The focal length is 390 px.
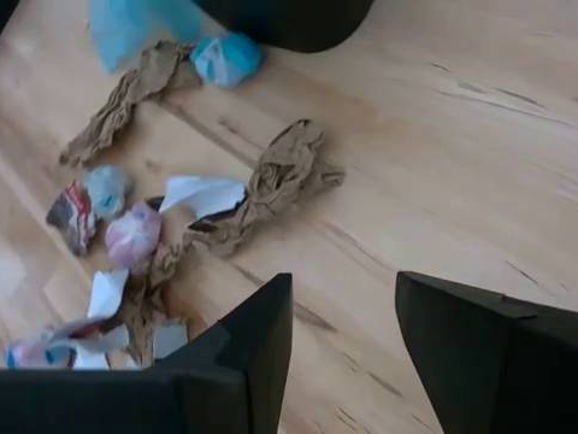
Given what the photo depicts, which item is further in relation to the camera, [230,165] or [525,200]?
[230,165]

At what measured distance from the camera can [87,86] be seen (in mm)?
446

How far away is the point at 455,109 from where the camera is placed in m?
0.255

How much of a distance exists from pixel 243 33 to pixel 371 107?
13.2cm

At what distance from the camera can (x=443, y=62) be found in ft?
0.870

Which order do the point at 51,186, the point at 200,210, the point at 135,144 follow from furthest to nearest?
the point at 51,186 > the point at 135,144 > the point at 200,210

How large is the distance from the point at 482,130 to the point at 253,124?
177mm

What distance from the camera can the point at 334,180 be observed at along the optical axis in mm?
280

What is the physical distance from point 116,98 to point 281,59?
0.186 m

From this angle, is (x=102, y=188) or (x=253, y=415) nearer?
(x=253, y=415)

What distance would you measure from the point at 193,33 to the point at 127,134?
0.393 feet

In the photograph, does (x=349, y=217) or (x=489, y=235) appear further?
(x=349, y=217)

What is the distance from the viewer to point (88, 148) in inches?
16.31

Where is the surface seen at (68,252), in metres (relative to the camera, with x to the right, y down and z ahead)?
(-0.222, 0.036, 0.402)

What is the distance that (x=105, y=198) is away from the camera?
13.89 inches

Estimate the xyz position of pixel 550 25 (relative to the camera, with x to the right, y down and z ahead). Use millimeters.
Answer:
(166, -121, 238)

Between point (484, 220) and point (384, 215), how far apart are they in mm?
62

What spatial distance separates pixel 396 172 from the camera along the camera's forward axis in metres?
0.264

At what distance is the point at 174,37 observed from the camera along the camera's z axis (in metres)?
0.383

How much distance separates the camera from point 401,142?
267mm

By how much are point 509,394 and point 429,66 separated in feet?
0.844

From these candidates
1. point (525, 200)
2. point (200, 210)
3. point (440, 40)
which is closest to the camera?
point (525, 200)

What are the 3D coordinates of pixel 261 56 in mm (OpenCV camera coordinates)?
(-23, -139, 339)
